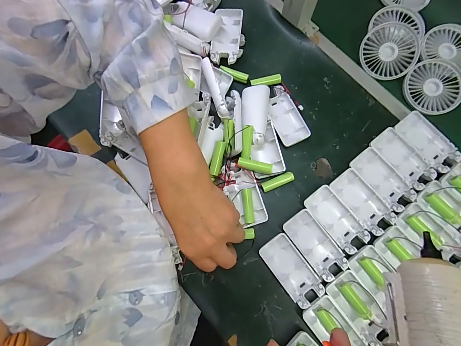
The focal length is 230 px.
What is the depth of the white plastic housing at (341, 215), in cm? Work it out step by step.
Opposite edges: (309, 196), (357, 251)
Actual span ~ 10.4 cm
Apparent span = sqrt((357 - 309)**2 + (251 - 196)**2) = 73 px
Depth = focal length * actual span / apparent span = 230 * 10.4 / 73 = 32.8 cm
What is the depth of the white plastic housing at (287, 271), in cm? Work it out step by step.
Opposite edges: (265, 244), (310, 305)
Actual span ~ 10.6 cm
Apparent span = sqrt((310 - 265)**2 + (305 - 244)**2) = 76 px
Depth = focal length * actual span / apparent span = 230 * 10.6 / 76 = 32.1 cm
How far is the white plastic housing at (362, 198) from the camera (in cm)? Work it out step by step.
Opposite edges: (334, 179), (383, 233)
Actual span ~ 10.4 cm
Apparent span = sqrt((383 - 334)**2 + (233 - 179)**2) = 73 px
Depth = focal length * actual span / apparent span = 230 * 10.4 / 73 = 32.8 cm
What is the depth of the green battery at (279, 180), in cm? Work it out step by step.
Opposite edges: (261, 188), (293, 175)
Actual span ~ 5.1 cm
Apparent span = sqrt((293 - 261)**2 + (188 - 175)**2) = 35 px
Depth = focal length * actual span / apparent span = 230 * 5.1 / 35 = 33.5 cm
